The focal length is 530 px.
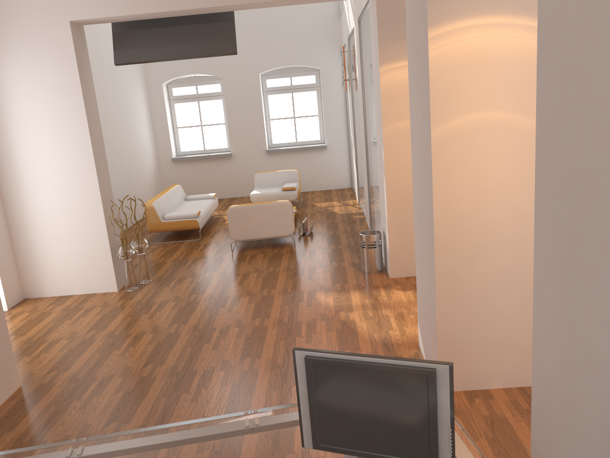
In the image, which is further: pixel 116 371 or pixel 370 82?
pixel 370 82

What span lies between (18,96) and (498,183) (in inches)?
199

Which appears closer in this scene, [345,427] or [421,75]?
[345,427]

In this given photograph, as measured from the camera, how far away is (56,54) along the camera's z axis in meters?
5.57

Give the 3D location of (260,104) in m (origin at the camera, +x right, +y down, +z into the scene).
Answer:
(-0.96, -2.71, 11.46)

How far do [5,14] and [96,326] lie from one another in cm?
337

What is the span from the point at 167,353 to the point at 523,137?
323 centimetres

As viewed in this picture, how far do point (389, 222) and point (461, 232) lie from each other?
240 cm

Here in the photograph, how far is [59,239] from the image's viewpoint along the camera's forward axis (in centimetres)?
605

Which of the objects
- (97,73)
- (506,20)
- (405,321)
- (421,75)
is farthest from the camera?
(97,73)

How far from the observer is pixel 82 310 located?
224 inches

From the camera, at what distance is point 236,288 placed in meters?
5.92

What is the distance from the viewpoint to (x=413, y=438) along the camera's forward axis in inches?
65.9

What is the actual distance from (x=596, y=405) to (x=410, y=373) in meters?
0.50

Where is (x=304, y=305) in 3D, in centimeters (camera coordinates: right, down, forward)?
(-1, 76, 526)

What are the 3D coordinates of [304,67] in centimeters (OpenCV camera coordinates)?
(-2, -355, 1159)

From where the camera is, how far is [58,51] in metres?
5.57

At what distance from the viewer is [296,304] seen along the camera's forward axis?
531 cm

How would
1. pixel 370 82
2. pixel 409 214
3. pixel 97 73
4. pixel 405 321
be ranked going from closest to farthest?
pixel 405 321, pixel 409 214, pixel 370 82, pixel 97 73

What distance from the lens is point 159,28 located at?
5924 millimetres

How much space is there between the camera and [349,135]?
11.5 metres

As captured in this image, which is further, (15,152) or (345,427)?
(15,152)

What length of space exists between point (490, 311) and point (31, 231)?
5.08m
